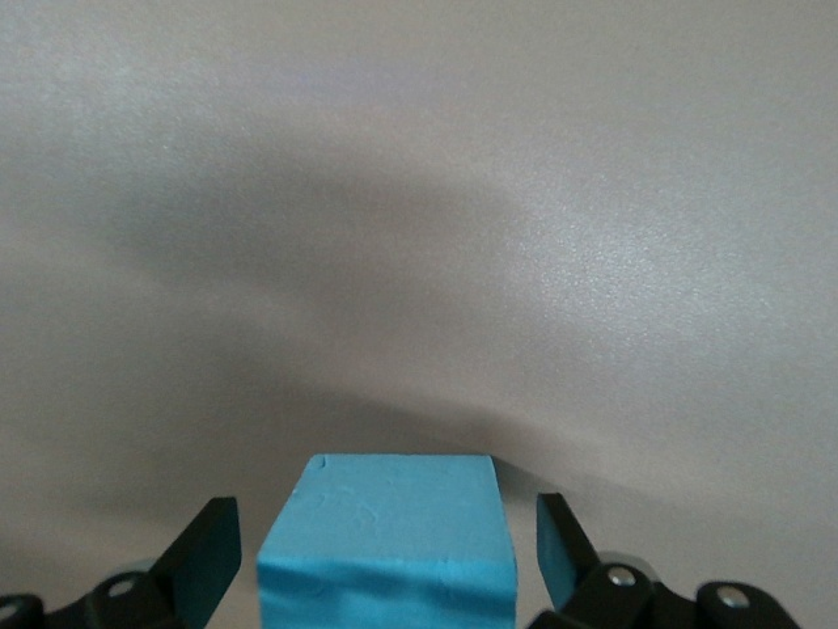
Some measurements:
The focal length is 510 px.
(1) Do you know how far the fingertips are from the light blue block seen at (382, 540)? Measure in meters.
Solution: 0.042 m.
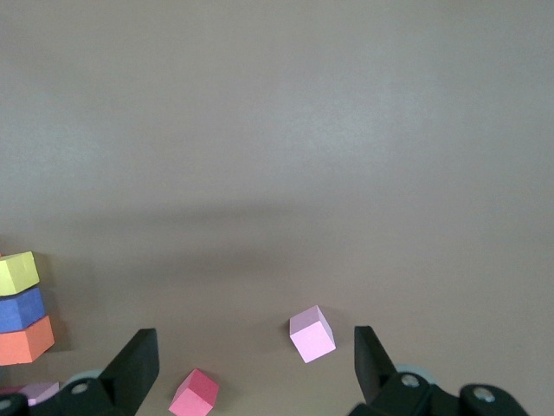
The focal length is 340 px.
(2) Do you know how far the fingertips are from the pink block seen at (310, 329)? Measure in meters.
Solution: 0.439 m.
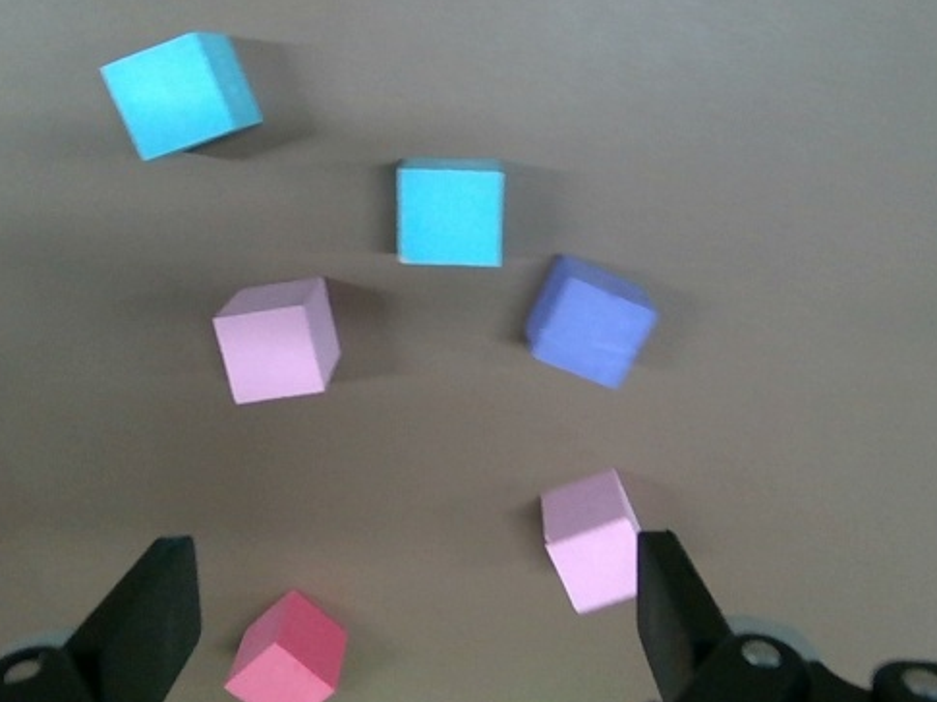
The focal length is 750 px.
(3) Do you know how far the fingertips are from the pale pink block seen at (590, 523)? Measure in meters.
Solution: 0.376 m.
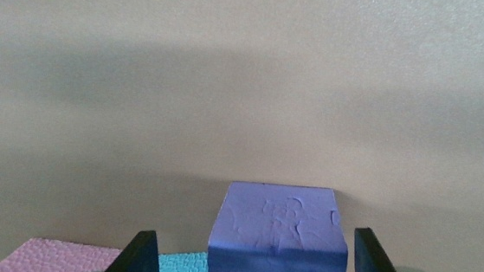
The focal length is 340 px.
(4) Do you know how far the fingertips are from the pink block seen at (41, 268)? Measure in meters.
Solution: 0.132 m.
